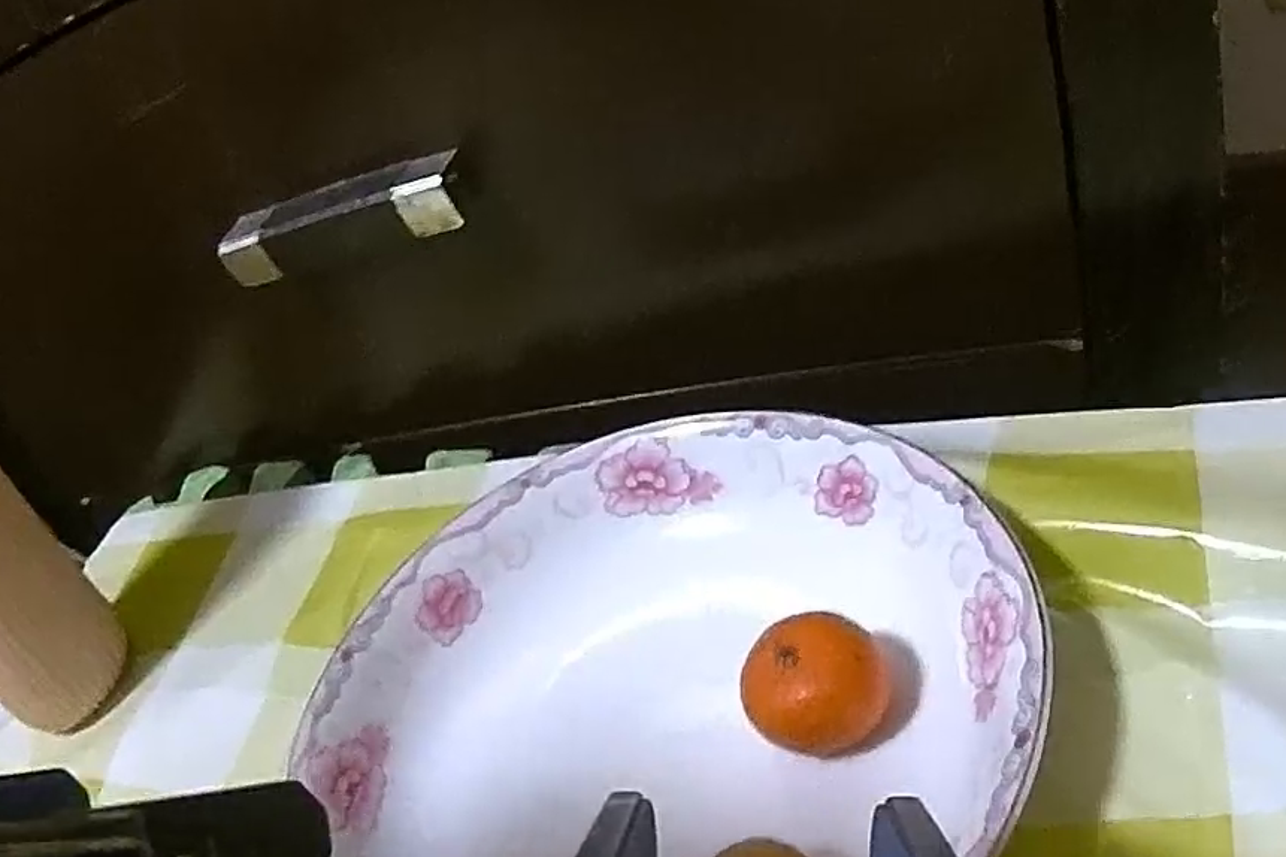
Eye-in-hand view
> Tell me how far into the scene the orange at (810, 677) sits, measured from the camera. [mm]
239
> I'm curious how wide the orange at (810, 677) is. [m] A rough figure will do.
0.03
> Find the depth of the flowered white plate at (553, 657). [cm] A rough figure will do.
30
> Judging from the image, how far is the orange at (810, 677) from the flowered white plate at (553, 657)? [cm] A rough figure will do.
9
